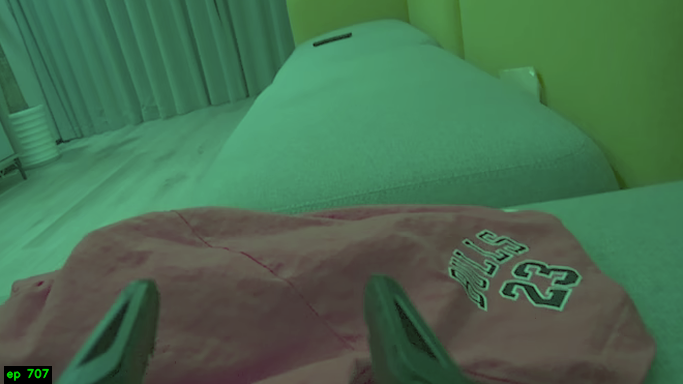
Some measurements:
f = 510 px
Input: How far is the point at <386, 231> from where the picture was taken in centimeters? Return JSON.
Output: {"estimate_cm": 28.7}
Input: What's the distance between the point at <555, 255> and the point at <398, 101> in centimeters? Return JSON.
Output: {"estimate_cm": 62.7}
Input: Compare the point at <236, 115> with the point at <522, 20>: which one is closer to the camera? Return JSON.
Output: {"estimate": "point at <522, 20>"}
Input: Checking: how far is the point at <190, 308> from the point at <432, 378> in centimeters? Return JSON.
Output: {"estimate_cm": 17.9}
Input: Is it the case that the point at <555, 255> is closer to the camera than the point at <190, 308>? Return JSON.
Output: {"estimate": false}
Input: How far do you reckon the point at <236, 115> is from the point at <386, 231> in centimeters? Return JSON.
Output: {"estimate_cm": 308.6}
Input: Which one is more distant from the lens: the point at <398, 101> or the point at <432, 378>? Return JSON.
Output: {"estimate": "point at <398, 101>"}
